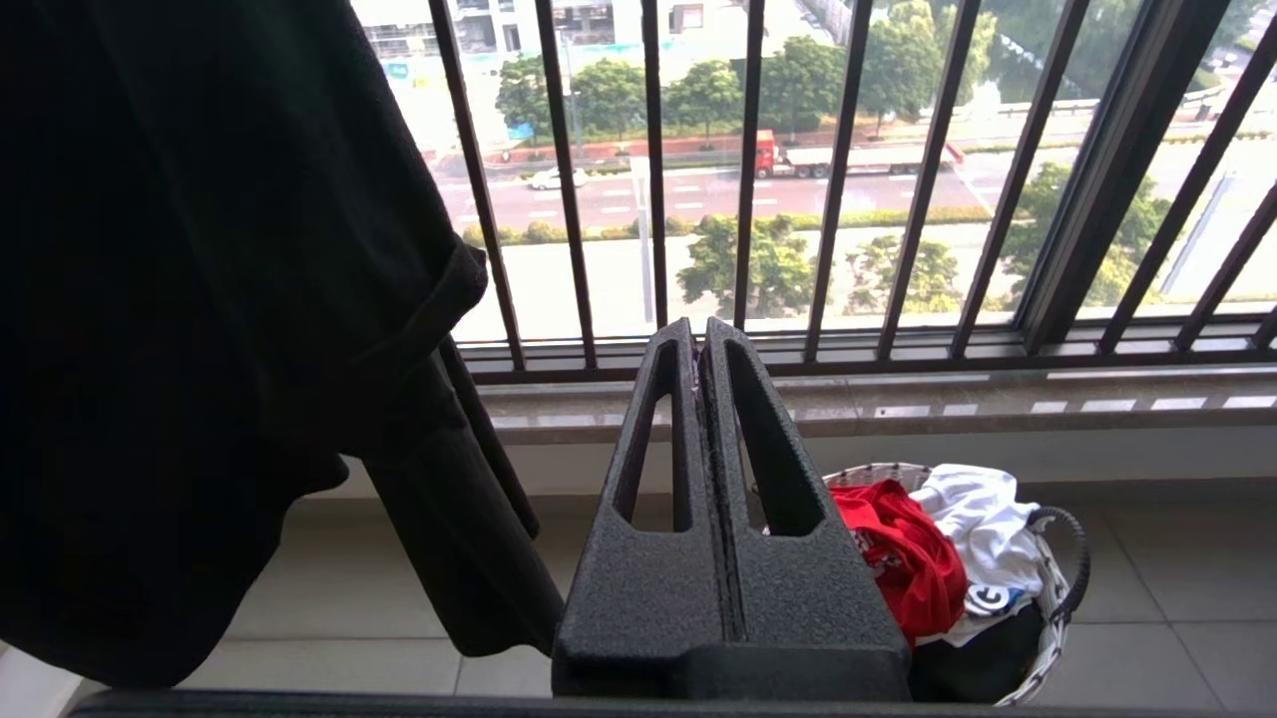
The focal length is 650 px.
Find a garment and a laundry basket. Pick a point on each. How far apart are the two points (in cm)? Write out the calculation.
Garment: pixel (898, 557), depth ≈ 71.8 cm
Laundry basket: pixel (1053, 639), depth ≈ 73.4 cm
Difference across the image ≈ 21.1 cm
Depth difference = 73.4 - 71.8 = 1.6 cm
Distance = √(difference across the image² + depth difference²) = √(21.1² + 1.6²) = 21.2 cm
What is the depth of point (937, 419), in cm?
106.9
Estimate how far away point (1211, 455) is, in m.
1.121
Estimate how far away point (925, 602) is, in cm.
69.5
